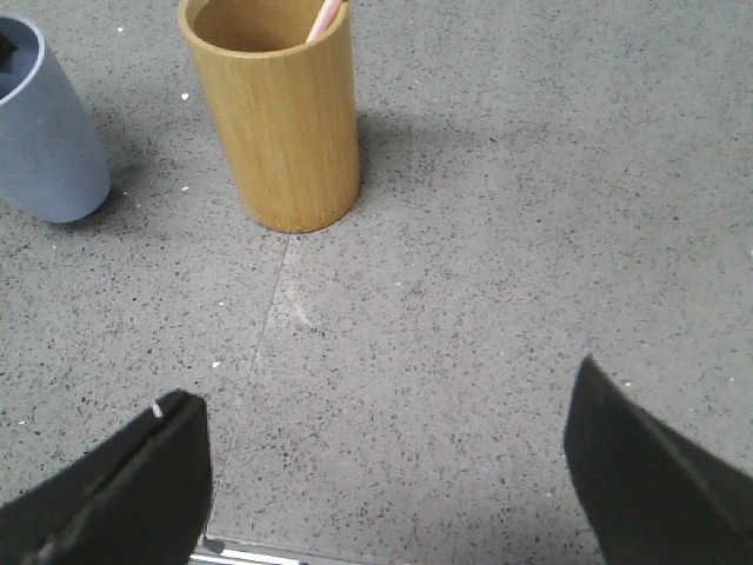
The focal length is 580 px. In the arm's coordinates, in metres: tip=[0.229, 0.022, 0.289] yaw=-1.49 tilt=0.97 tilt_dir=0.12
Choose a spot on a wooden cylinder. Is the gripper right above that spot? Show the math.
Wooden cylinder: at (280, 93)
Spot straight below the gripper: below the picture
Error right in the picture ≈ -0.050 m
Error up in the picture ≈ 0.187 m
Picture right, in the arm's axes = (cos(yaw), sin(yaw)) = (cos(-1.49), sin(-1.49)) = (0.081, -0.997)
Picture up, in the arm's axes = (-sin(yaw), cos(yaw)) = (0.997, 0.081)
Move = error right × picture right + error up × picture up = -0.050 × (0.081, -0.997) + 0.187 × (0.997, 0.081) = (0.182, 0.065) m
Target = tip + move = (0.229, 0.022) + (0.182, 0.065) = (0.411, 0.087) m
Distance to move = √(0.182² + 0.065²) = 0.193 m
Lined up (within 0.02 m)? 0.193 ≥ 0.02, so no
